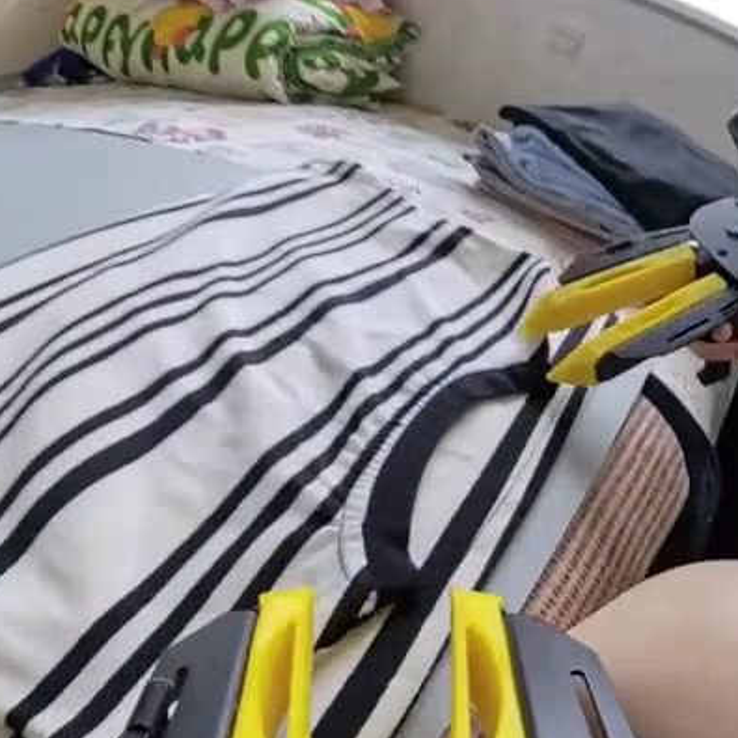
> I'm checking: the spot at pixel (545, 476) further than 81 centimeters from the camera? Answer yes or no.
No
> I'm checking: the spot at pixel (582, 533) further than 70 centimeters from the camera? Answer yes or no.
No
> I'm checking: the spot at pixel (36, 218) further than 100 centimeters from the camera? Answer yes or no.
No
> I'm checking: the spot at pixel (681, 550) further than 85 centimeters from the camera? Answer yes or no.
No
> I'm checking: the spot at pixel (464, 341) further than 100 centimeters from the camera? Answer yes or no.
No
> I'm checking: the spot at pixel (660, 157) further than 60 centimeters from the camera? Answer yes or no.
Yes
